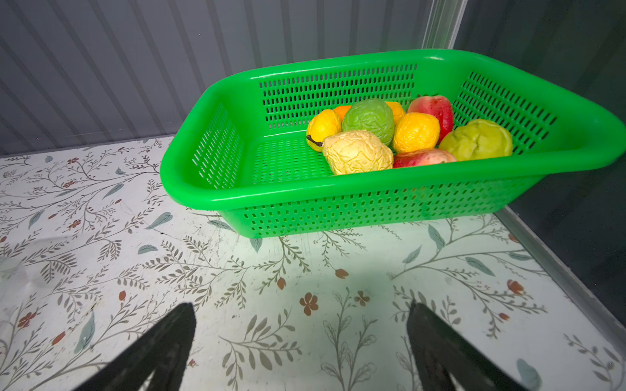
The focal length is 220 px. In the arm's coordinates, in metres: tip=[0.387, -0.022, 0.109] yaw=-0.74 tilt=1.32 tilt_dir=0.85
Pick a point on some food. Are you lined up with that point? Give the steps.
Food: at (416, 132)
Spot straight below the gripper: (308, 372)
Gap right in the picture ≈ 0.142 m
Gap up in the picture ≈ 0.207 m
Picture right, in the arm's axes = (cos(yaw), sin(yaw)) = (cos(-0.74), sin(-0.74)) = (0.738, -0.674)
Picture up, in the arm's axes = (-sin(yaw), cos(yaw)) = (0.674, 0.738)
Move = gap right * picture right + gap up * picture up = 0.142 * (0.738, -0.674) + 0.207 * (0.674, 0.738) = (0.244, 0.057) m
Target = tip + move = (0.387, -0.022) + (0.244, 0.057) = (0.631, 0.035) m
Length of the move = sqrt(0.244^2 + 0.057^2) = 0.251 m
Lined up (within 0.02 m)? 0.251 >= 0.02, so no
